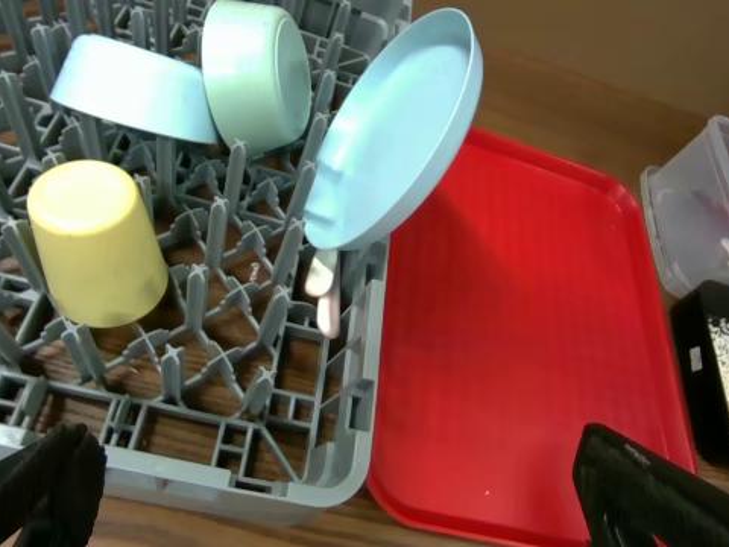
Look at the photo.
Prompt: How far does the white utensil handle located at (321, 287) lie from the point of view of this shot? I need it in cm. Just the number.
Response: 35.4

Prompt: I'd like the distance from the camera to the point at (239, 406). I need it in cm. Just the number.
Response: 34.3

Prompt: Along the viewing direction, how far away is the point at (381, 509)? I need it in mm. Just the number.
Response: 346

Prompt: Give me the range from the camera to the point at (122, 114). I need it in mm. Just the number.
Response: 302

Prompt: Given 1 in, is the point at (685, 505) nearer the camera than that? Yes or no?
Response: No

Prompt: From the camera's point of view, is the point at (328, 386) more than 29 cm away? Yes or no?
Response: Yes

